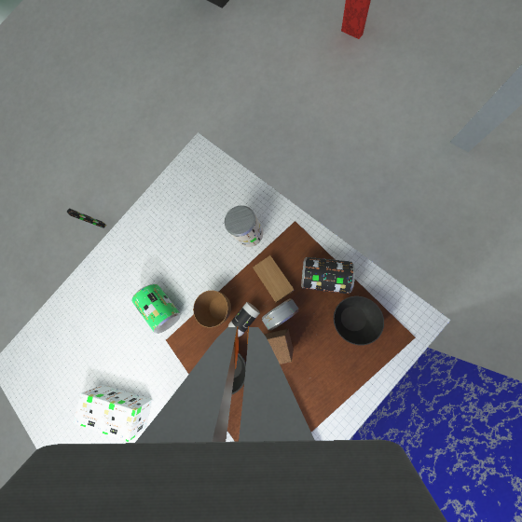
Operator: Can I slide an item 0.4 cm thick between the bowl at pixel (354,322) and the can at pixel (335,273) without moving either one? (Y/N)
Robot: Y
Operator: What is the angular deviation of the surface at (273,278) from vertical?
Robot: About 90°
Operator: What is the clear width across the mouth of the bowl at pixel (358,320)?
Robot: About 9.8 cm
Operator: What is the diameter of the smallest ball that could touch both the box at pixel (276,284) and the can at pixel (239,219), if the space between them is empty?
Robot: About 5.1 cm
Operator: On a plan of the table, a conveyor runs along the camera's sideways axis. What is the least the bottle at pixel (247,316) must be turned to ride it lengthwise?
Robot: About 50°
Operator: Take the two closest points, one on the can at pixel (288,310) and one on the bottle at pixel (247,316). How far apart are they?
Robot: About 1.5 cm
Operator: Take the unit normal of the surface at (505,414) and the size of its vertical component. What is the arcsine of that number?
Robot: About 0°
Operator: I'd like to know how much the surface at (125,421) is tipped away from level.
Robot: About 0°
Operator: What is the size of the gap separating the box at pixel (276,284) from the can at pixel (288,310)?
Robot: About 1.2 cm
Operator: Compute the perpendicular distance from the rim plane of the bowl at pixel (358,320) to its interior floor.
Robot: About 4.6 cm
